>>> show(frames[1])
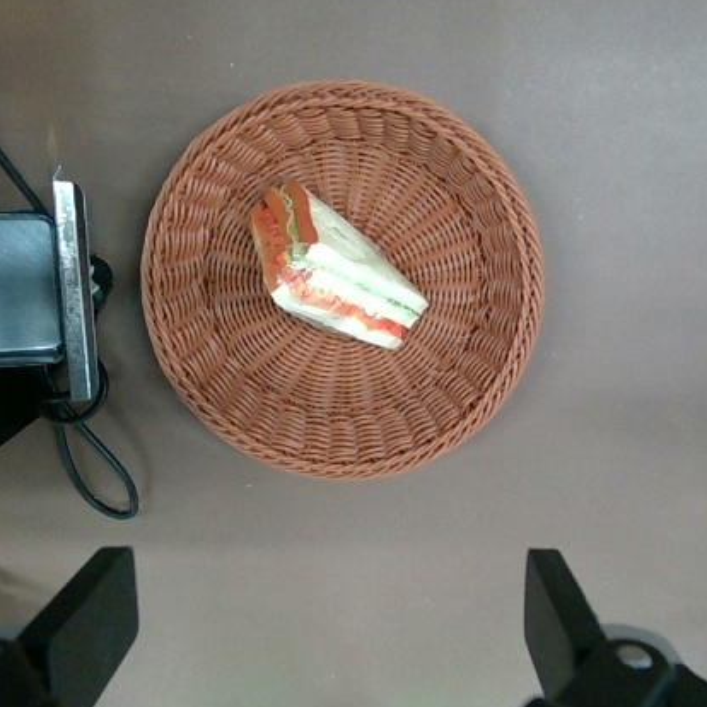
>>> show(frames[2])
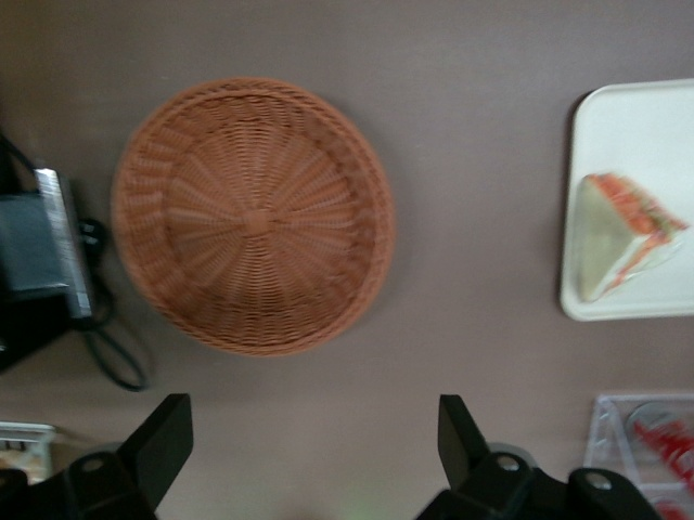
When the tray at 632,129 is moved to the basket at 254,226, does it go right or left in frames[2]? Left.
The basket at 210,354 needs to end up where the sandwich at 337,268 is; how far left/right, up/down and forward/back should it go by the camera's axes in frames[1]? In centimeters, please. 10.8 cm right, 5.5 cm up, 11.2 cm back.
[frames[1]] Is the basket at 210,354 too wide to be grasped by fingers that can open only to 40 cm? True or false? False.
